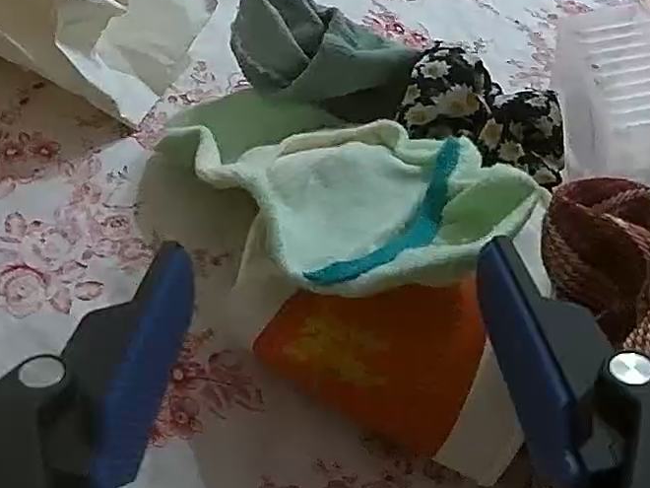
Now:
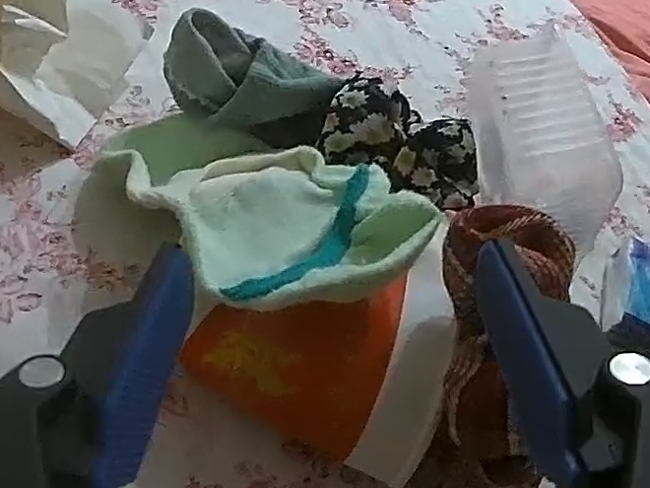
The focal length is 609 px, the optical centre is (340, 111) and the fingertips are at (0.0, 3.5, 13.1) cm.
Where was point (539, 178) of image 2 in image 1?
[635, 150]
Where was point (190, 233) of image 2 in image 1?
[268, 213]
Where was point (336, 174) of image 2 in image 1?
[422, 148]
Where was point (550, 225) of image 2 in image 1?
out of view
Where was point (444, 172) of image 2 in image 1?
[531, 146]
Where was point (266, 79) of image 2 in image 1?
[340, 50]
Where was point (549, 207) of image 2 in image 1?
[646, 181]
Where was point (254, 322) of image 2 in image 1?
[337, 309]
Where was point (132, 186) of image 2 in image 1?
[202, 164]
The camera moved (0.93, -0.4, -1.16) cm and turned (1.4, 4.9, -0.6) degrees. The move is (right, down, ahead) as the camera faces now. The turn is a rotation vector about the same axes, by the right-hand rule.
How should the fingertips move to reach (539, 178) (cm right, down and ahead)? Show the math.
Same point in image 1: (635, 150)
Lens distortion: too large to triangulate
Depth ~ 17.4 cm
Right of the camera ~ 5.9 cm
Down from the camera ~ 2.0 cm
From the fingertips = (right, down, depth) - fingertips = (5.9, 2.0, 17.4) - (0.0, 3.5, 13.1) = (5.9, -1.5, 4.3) cm
Between the fingers? no
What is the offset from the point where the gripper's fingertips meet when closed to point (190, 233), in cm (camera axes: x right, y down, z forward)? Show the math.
Same point in image 1: (268, 213)
Lens distortion: too large to triangulate
Depth ~ 15.2 cm
Right of the camera ~ -3.9 cm
Down from the camera ~ 3.2 cm
From the fingertips = (right, down, depth) - fingertips = (-3.9, 3.2, 15.2) - (0.0, 3.5, 13.1) = (-3.9, -0.3, 2.1) cm
Between the fingers? no
